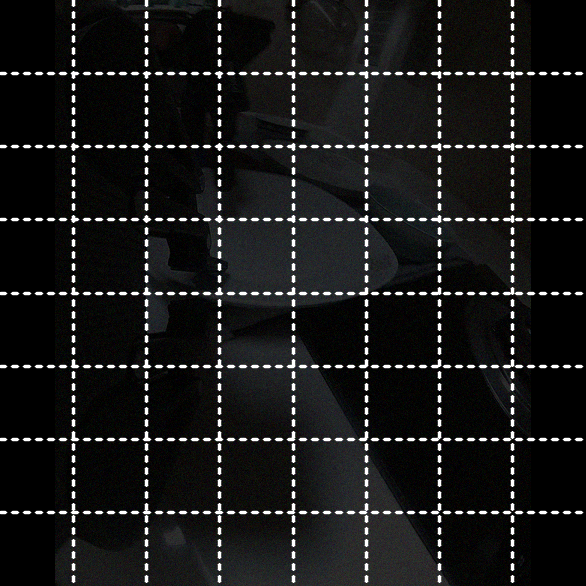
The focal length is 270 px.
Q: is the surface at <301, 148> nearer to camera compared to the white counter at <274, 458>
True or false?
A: False
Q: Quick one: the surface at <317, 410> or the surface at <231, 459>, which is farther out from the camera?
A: The surface at <317, 410>
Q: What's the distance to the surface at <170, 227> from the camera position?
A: 69 mm
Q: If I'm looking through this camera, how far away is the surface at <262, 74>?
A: 476 mm
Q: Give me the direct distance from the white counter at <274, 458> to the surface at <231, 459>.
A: 20 mm
